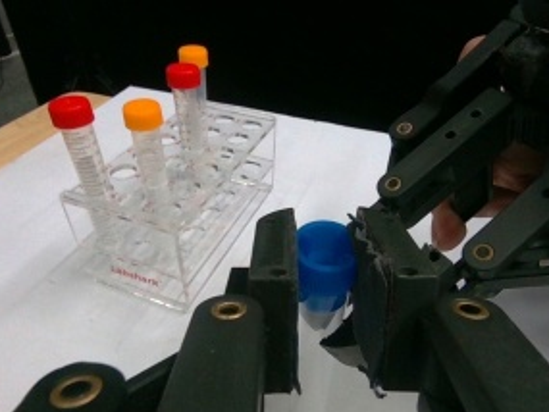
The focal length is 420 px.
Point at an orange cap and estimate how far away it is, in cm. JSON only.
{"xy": [141, 110], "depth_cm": 23.0}
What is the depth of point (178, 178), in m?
0.273
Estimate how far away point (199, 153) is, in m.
0.295
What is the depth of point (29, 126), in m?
0.494
